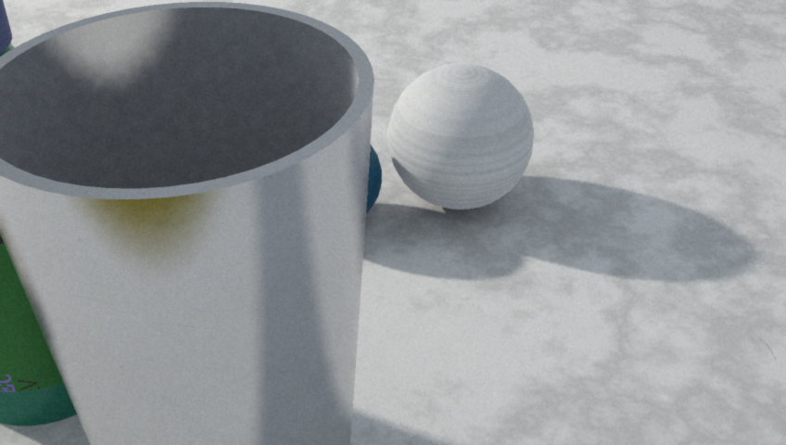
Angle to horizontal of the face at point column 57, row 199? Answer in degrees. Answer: 86
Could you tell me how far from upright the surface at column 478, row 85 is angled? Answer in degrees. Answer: 68
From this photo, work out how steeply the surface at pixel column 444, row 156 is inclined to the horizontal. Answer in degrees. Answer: 77
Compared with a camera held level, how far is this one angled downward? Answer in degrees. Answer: 36
